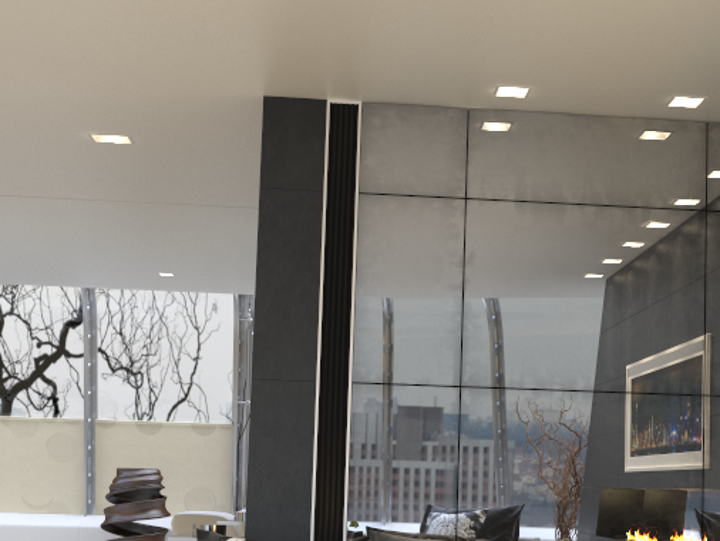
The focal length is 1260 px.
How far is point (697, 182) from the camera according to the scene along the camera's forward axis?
5934 mm

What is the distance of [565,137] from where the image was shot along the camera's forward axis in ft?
19.5

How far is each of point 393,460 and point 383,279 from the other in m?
0.83

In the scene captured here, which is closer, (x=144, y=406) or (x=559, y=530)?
(x=559, y=530)

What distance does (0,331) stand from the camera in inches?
526

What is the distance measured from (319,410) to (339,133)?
4.23ft

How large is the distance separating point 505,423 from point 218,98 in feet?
6.62

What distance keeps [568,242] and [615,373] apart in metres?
0.65

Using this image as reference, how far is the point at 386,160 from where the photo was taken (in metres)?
5.92

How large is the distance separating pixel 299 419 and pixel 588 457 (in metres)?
1.34

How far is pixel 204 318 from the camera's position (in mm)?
13345

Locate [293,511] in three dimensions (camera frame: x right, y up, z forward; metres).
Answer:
(-0.30, -1.08, 5.64)

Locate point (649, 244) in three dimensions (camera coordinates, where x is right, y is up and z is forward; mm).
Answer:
(1359, 125, 5879)

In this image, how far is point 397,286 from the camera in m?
5.82

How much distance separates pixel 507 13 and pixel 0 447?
1007 centimetres

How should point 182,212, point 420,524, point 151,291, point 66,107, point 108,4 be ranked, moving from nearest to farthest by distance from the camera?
point 108,4 < point 420,524 < point 66,107 < point 182,212 < point 151,291

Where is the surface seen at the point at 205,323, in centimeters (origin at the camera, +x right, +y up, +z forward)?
(-161, -57, 1336)

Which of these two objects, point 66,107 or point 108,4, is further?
point 66,107

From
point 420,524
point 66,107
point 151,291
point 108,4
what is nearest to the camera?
point 108,4

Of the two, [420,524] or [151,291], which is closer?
[420,524]

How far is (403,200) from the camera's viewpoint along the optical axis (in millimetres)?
5886

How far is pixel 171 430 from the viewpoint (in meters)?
13.4

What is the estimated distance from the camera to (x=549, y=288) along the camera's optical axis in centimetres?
583
